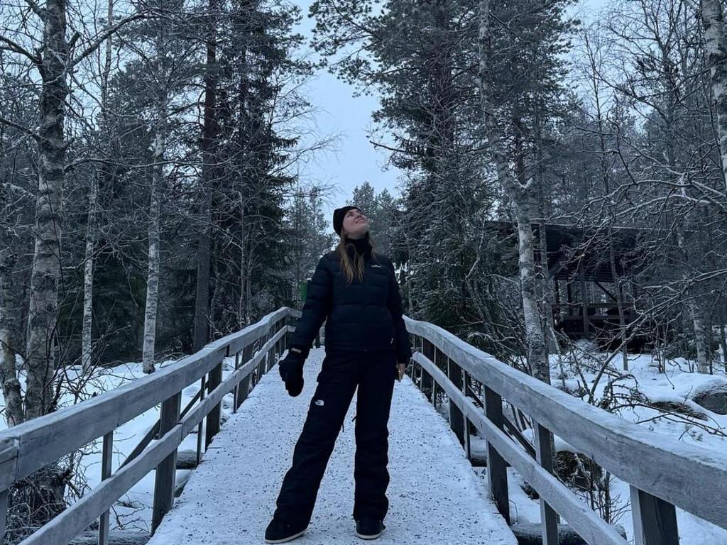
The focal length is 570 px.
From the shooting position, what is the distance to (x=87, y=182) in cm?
1460

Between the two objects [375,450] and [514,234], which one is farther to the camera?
[514,234]

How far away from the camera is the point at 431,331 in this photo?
22.3ft

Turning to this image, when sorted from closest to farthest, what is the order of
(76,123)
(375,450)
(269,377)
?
(375,450), (76,123), (269,377)

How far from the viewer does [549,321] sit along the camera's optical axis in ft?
32.7

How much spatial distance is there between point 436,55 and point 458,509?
1203 centimetres

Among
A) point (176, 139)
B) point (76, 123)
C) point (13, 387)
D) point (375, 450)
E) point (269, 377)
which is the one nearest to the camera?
point (375, 450)

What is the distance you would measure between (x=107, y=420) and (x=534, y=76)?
13.7 metres

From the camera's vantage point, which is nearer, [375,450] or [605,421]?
[605,421]

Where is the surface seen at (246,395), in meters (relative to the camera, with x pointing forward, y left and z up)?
(7.91, 1.62, -1.70)

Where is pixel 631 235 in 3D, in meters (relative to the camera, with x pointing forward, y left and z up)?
(15.05, -7.06, 0.96)

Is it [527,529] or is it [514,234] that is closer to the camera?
[527,529]

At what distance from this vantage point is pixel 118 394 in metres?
2.89

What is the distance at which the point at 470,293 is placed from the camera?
975 centimetres

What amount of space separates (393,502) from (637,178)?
7099 mm

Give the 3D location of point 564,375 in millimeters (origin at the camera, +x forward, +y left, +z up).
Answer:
(7152, -2510, -1293)

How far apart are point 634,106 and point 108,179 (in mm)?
9561

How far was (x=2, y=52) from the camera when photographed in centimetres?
563

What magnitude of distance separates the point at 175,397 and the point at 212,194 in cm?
1242

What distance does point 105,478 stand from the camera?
113 inches

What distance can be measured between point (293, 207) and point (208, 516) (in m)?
16.6

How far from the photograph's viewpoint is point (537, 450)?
3068 mm

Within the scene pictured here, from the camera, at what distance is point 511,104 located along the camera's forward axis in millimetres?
14500
